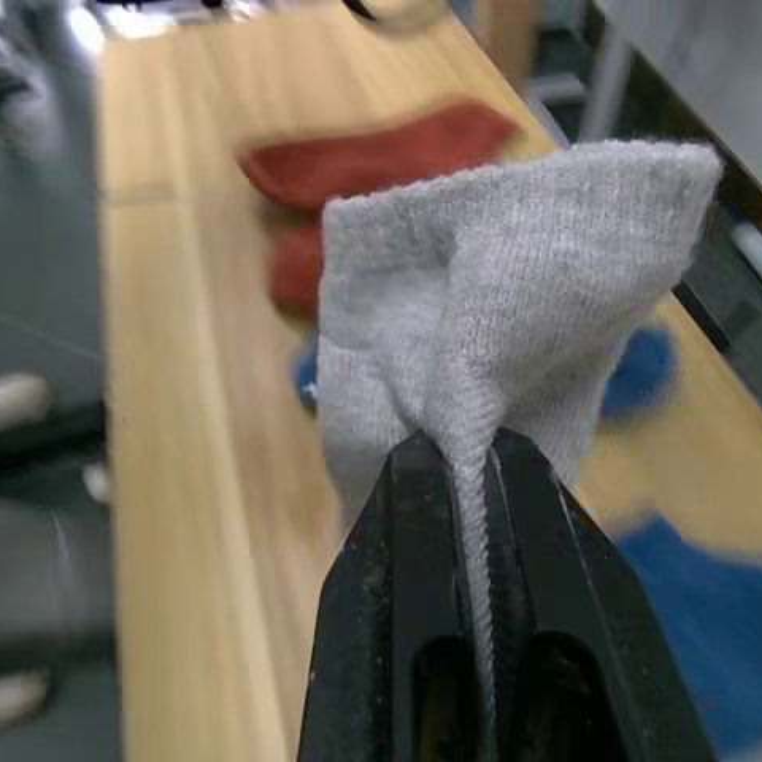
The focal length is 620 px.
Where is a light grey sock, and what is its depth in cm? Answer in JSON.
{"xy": [484, 292], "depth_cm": 8.8}
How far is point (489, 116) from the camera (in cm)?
43.1
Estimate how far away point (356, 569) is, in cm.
6.8
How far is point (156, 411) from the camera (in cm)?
27.2
